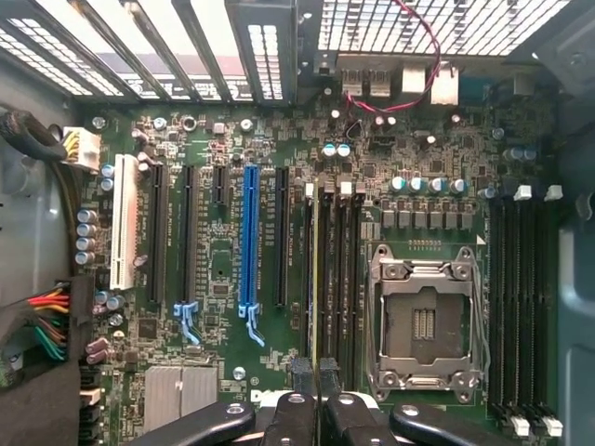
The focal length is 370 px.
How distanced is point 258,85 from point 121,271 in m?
0.143

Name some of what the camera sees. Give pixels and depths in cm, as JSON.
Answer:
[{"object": "motherboard", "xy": [215, 269], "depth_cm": 24.4}]

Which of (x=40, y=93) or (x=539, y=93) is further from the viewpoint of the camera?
(x=539, y=93)

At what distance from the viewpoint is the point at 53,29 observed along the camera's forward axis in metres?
0.160

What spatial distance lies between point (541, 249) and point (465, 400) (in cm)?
11.3

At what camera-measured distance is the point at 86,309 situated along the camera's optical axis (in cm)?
23.1

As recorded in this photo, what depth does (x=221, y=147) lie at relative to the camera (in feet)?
0.810

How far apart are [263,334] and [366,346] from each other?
68 mm

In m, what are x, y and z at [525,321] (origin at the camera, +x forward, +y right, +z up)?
(0.240, 0.151, -0.063)

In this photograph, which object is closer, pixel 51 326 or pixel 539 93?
pixel 51 326

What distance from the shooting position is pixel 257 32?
0.158 meters

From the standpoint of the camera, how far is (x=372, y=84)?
234 millimetres

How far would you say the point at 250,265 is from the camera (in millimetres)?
235

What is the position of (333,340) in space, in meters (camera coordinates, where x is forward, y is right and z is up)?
(0.239, 0.024, -0.074)

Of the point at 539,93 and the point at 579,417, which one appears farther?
the point at 539,93

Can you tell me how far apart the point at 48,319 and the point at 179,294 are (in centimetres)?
7.3

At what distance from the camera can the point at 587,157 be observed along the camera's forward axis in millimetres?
224

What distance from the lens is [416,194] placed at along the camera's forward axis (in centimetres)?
24.6
